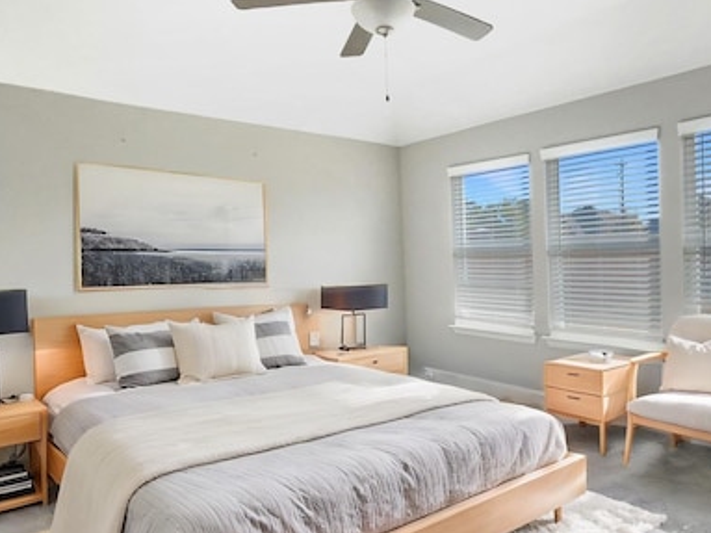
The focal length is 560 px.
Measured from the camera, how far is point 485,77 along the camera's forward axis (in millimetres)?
4420

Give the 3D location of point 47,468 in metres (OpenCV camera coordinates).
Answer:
(-1.71, 1.15, 3.50)

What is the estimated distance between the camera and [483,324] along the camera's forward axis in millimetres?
5166

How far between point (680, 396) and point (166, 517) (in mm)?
2843

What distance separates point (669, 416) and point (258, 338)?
2.83m

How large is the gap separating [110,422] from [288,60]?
8.90ft

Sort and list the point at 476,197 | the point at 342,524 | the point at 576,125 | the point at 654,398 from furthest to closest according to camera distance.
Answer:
1. the point at 476,197
2. the point at 576,125
3. the point at 654,398
4. the point at 342,524

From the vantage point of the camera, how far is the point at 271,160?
5033mm

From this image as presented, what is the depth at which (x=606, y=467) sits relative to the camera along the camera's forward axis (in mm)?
3314

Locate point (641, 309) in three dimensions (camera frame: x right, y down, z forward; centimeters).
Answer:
(215, 32, 392)

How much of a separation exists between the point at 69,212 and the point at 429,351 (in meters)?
3.32

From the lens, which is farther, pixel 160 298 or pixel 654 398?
pixel 160 298

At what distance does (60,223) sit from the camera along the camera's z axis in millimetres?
4150

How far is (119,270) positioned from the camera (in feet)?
14.3

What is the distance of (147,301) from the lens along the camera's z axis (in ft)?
14.8

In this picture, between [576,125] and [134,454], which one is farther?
[576,125]

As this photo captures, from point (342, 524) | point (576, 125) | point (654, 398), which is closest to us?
point (342, 524)

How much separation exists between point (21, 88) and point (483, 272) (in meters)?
3.74

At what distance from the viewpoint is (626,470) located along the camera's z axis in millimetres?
3230

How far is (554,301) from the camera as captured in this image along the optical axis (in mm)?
4546

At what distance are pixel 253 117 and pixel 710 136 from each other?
3.52 m

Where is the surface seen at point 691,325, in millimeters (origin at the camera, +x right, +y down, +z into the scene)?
(2240, 395, 3435)

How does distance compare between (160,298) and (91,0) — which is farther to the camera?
(160,298)
